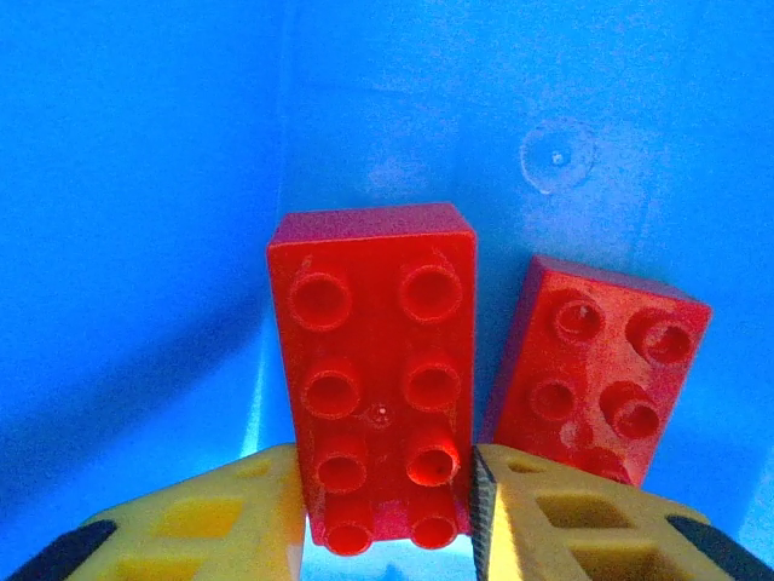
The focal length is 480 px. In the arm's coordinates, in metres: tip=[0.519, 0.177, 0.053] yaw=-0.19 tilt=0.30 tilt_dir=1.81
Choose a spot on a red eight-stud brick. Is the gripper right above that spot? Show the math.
Red eight-stud brick: at (371, 351)
Going straight down, the gripper lands at: (388, 471)
Gap right in the image ≈ -0.001 m
Gap up in the image ≈ 0.027 m
Image right, in the arm's axes = (cos(yaw), sin(yaw)) = (cos(-0.19), sin(-0.19)) = (0.982, -0.189)
Image up, in the arm's axes = (-sin(yaw), cos(yaw)) = (0.189, 0.982)
Move = gap right × image right + gap up × image up = -0.001 × (0.982, -0.189) + 0.027 × (0.189, 0.982) = (0.004, 0.027) m
New position = tip + move = (0.519, 0.177) + (0.004, 0.027) = (0.523, 0.204) m
Length of the move = √(0.004² + 0.027²) = 0.027 m
Lined up (within 0.02 m)? 0.027 ≥ 0.02, so no
